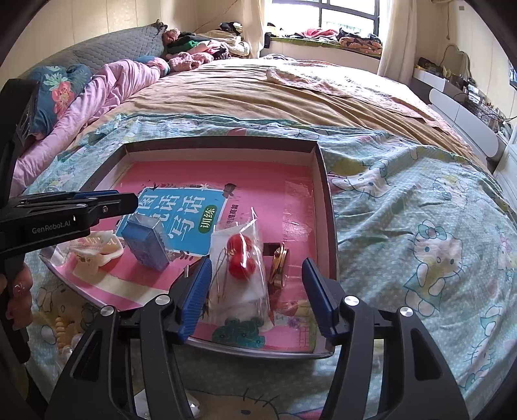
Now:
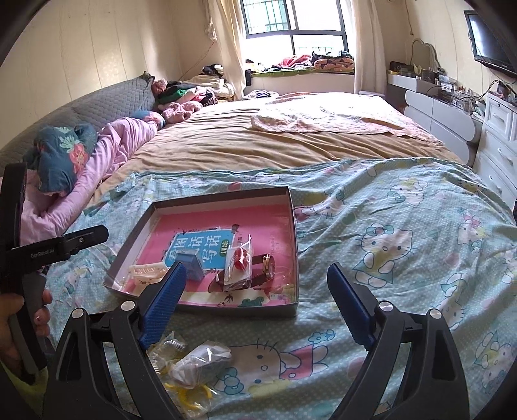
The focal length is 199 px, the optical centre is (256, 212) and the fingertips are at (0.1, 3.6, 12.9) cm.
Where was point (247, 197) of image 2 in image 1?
[253, 147]
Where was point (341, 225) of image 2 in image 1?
[389, 214]
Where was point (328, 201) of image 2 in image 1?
[369, 175]
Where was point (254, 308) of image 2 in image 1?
[256, 356]
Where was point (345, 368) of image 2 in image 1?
out of view
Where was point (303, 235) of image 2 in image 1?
[335, 218]
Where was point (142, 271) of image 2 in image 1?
[83, 241]
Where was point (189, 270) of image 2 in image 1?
[143, 253]
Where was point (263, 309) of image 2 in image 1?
[270, 359]
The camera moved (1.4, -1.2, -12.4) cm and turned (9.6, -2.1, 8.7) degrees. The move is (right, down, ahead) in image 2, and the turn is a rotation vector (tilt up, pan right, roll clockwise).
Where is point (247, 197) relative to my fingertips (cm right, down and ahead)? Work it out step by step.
Match in image 1: (253, 147)
Lens distortion: too large to triangulate
Estimated depth ≈ 38.3 cm
Right of the camera = (x − centre x) × depth / focal length = (247 − 256) × 38.3 / 199 = -1.7 cm
Down from the camera = (y − centre y) × depth / focal length = (197 − 212) × 38.3 / 199 = -2.9 cm
From the fingertips = (right, down, depth) − fingertips = (-1.7, -2.9, 38.3) − (0.1, 3.6, 12.9) = (-1.8, -6.5, 25.4) cm
Would the fingertips close on that exact spot? no
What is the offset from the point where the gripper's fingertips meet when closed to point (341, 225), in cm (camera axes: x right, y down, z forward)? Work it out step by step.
Match in image 1: (389, 214)
Lens distortion: too large to triangulate
Estimated depth ≈ 29.5 cm
Right of the camera ≈ 13.4 cm
Down from the camera ≈ 2.1 cm
From the fingertips = (right, down, depth) − fingertips = (13.4, 2.1, 29.5) − (0.1, 3.6, 12.9) = (13.3, -1.5, 16.6) cm
Would the fingertips close on that exact spot? no
